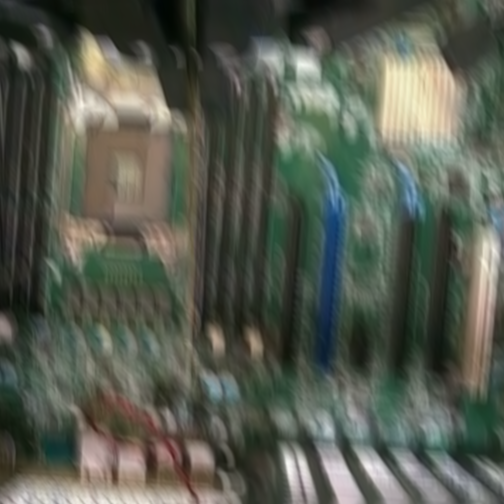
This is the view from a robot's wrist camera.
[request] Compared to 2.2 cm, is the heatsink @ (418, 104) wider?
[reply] yes
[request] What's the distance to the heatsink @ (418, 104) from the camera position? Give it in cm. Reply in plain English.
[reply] In camera coordinates, the heatsink @ (418, 104) has a depth of 30.0 cm.
